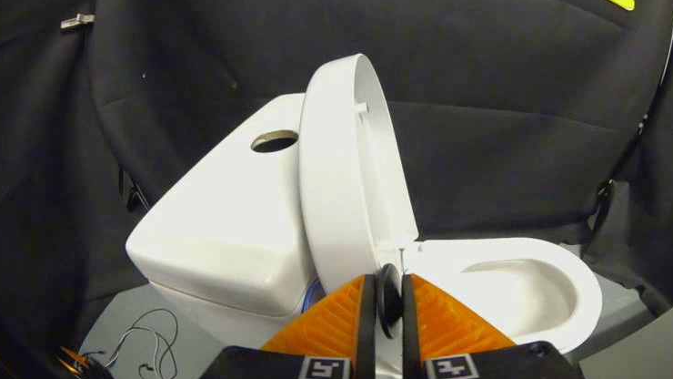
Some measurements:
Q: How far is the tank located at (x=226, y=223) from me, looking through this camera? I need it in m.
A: 0.160 meters.
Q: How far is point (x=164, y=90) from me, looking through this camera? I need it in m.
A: 0.664 meters.
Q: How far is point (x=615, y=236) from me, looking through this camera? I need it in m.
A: 0.772 meters.
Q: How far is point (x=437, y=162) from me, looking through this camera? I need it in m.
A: 0.750 meters.
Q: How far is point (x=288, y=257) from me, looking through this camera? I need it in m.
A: 0.141 meters.
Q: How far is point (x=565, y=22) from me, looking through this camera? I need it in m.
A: 0.460 meters.
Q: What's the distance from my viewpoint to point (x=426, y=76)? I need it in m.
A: 0.608 meters.
